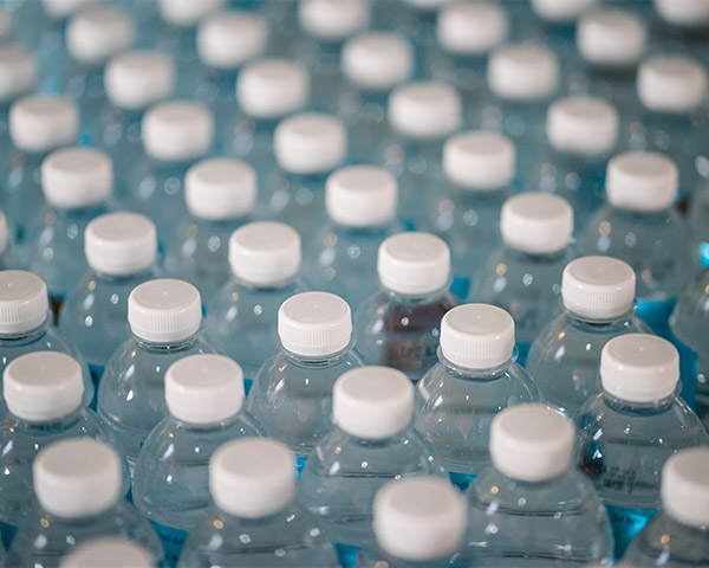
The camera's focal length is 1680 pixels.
> What is the distance between the white bottle cap @ (420,518) and the spot at pixel (654,245), measured point to point?
271 millimetres.
> Is the gap between the camera and the clear plastic bottle @ (469,387) smaller than 500 millimetres?
No.
> Tell me how far into the scene the white bottle cap @ (420,518) sits, measured from the camera.
543 millimetres.
> In terms of distance to the camera, which is greater: the spot at pixel (331,273) or the plastic water bottle @ (633,428)?
The spot at pixel (331,273).
> Quick one: depth of the spot at pixel (247,336)?
737 millimetres.
> is the camera less than 1000 millimetres away from the spot at pixel (654,245)
Yes.
> From the camera, how far is the spot at pixel (288,189)?
845 millimetres.
